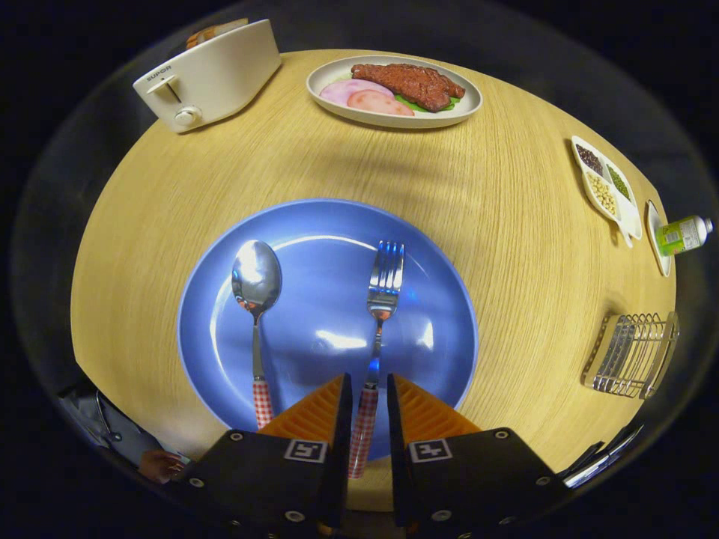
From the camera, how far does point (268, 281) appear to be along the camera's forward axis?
0.172 metres

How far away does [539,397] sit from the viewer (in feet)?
0.518

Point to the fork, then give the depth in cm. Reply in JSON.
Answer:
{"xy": [376, 329], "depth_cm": 16.9}

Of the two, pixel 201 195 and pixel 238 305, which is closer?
pixel 238 305

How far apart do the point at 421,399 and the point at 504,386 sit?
118 millimetres

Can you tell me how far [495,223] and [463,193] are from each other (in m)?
0.043

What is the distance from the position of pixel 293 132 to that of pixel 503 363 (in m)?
0.327

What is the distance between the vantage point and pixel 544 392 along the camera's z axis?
15.9 cm

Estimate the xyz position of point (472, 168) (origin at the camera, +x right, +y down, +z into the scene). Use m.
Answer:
(0.110, -0.116, 0.205)

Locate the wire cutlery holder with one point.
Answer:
[630,355]

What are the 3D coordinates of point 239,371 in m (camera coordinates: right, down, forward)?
(-0.096, 0.091, 0.162)

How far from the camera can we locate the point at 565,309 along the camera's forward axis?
0.174m

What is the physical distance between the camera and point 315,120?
222mm

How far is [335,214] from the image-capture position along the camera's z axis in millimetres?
170

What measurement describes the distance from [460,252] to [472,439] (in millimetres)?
160

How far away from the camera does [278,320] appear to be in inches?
6.77

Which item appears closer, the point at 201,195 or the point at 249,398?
the point at 249,398

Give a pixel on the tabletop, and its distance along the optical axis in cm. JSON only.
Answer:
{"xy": [521, 247], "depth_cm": 18.8}

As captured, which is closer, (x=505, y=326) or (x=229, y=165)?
(x=505, y=326)

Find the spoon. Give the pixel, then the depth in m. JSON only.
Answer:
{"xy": [258, 299], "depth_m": 0.170}

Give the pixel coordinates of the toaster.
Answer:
(206, 75)

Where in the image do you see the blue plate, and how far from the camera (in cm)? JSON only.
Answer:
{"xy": [305, 224], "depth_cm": 17.5}

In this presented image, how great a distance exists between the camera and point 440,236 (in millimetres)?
191
